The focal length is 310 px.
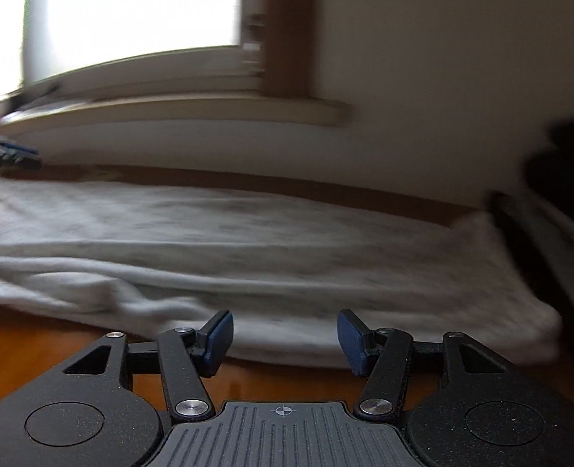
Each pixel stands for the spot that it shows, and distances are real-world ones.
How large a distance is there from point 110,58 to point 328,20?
0.452 m

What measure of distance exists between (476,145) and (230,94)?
0.331 m

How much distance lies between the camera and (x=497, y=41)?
280 mm

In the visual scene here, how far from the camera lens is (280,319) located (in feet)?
0.653

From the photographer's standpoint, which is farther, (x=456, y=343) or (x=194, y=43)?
(x=194, y=43)

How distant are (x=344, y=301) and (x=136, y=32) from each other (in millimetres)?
604

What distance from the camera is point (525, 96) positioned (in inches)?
11.73

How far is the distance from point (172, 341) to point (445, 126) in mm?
392

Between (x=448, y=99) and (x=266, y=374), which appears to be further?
(x=448, y=99)

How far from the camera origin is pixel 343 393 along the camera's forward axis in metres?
0.165

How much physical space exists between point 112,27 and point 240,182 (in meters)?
0.466

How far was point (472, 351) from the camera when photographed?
0.238 feet

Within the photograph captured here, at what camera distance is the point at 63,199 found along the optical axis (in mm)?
323

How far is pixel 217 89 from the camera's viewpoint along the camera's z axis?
44.3 cm

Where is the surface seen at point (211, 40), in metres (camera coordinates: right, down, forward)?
(-0.129, -0.330, 0.459)

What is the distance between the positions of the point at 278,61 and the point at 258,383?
351mm

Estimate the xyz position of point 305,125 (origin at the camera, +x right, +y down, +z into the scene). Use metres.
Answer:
(0.024, -0.138, 0.389)

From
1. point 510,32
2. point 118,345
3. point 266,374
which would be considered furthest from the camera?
point 510,32

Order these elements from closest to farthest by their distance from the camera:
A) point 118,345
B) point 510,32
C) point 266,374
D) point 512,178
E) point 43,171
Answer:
point 118,345, point 266,374, point 510,32, point 512,178, point 43,171

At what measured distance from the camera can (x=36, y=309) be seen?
179 millimetres

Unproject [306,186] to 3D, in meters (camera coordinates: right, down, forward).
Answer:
(0.025, -0.061, 0.406)

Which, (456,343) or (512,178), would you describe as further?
(512,178)

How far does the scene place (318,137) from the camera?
39.4cm
